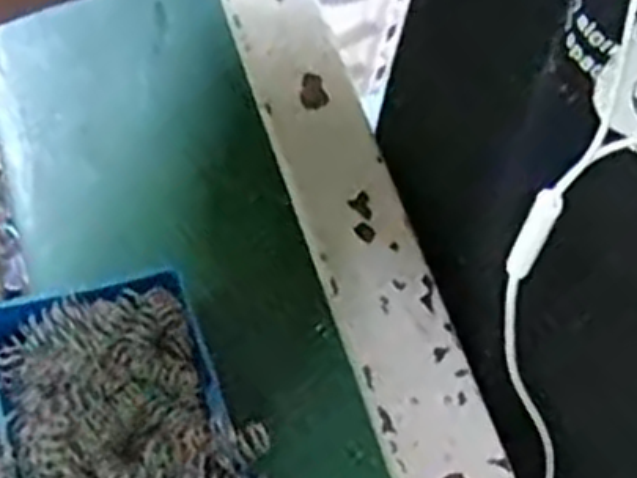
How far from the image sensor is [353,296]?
14.87 inches

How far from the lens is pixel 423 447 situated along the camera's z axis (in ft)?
1.151

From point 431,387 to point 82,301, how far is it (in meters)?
0.123

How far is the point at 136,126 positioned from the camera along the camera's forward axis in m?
0.421

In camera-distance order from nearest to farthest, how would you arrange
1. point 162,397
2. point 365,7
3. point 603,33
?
point 603,33
point 162,397
point 365,7

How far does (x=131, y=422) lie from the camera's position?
1.001 ft

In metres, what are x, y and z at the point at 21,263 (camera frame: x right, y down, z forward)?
(-0.111, 0.009, 0.387)

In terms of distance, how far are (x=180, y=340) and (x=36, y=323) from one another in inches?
1.80

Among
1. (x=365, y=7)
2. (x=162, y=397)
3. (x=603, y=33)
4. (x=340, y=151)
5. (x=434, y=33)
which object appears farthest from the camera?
(x=365, y=7)

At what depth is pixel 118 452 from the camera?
0.992 ft

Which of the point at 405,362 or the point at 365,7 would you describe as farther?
the point at 365,7

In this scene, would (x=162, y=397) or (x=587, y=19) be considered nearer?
(x=587, y=19)

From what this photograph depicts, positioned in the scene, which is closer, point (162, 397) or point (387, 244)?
point (162, 397)

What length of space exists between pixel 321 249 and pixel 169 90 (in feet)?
0.329

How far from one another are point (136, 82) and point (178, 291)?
116 millimetres

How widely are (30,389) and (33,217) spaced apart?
0.095m

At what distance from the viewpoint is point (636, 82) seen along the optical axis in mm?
289

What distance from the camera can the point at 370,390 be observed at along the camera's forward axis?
36.0 centimetres

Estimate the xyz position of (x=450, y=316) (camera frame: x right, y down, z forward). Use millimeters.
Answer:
(48, 28, 379)

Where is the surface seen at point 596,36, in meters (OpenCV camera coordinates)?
(0.073, -0.053, 0.282)

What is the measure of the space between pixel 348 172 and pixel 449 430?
4.25 inches

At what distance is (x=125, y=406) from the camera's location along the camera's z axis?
12.12 inches

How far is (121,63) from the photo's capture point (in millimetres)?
418
